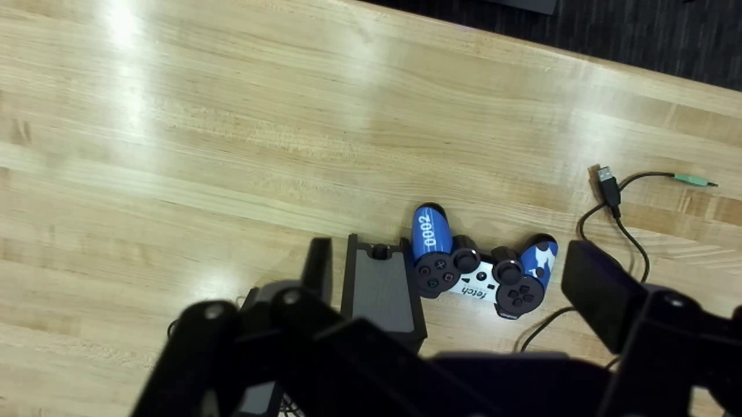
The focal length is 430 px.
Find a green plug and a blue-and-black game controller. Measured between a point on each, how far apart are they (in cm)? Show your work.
Green plug: pixel (691, 180), depth: about 43.8 cm
Blue-and-black game controller: pixel (501, 277), depth: about 41.6 cm
Offset across the image: about 22.5 cm
Depth offset = 43.8 - 41.6 = 2.2 cm
Total distance = sqrt(offset across the image^2 + depth offset^2) = sqrt(22.5^2 + 2.2^2) = 22.6 cm
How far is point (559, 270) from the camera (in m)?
0.473
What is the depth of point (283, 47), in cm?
41.6
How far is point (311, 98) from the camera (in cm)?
42.8
